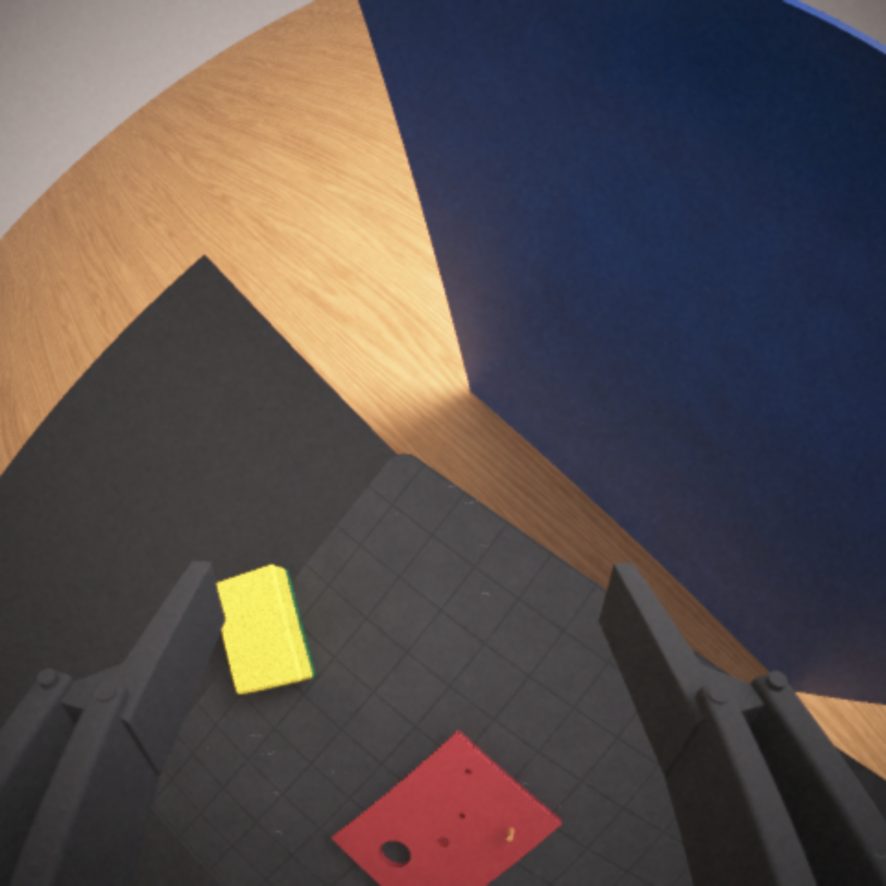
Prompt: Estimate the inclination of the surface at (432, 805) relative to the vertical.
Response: 90°

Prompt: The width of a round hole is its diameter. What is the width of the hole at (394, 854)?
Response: 25 mm

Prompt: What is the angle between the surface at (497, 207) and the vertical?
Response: 0°

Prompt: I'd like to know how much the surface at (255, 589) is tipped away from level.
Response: 0°

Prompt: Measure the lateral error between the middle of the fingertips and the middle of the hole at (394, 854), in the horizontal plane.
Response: 200 mm

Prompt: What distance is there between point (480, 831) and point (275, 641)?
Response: 209 mm

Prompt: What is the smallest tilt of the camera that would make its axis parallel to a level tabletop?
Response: 67°

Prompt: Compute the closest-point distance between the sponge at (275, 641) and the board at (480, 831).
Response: 105 mm

